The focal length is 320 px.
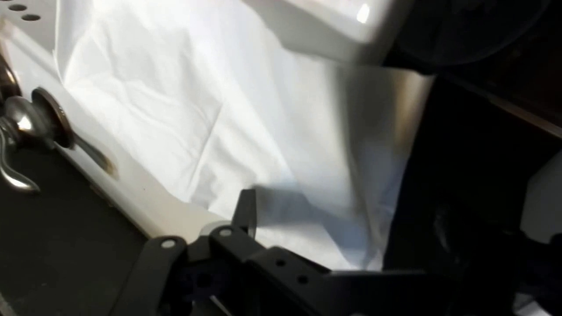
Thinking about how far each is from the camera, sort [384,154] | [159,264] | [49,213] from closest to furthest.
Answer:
[159,264] → [384,154] → [49,213]

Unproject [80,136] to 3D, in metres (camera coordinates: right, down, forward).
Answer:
(-0.198, -0.023, 0.315)

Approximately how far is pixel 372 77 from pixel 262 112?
0.050 m

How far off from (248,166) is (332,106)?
0.057m

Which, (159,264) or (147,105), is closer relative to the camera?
(159,264)

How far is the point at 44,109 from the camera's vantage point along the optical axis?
0.309 m

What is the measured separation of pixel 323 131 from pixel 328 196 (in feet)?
0.099

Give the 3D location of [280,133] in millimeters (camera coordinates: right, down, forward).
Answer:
(-1, -11, 136)

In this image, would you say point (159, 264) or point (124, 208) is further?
point (124, 208)

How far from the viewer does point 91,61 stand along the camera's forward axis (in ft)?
0.628

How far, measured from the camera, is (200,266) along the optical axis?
0.367 feet

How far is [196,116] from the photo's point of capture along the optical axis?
0.535ft

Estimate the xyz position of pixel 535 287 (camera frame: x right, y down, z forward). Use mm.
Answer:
(90, 46, 115)

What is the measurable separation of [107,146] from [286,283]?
0.864 feet

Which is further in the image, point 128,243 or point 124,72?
point 128,243

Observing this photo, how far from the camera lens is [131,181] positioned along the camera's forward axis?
0.289 metres

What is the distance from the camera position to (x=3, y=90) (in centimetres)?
35.1

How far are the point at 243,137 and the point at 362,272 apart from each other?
8.1 centimetres

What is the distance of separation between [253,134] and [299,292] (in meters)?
0.082

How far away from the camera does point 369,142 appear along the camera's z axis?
120 millimetres

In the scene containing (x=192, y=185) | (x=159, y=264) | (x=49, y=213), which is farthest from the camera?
(x=49, y=213)

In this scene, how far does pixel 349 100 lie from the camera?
111mm

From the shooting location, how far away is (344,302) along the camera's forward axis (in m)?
0.074
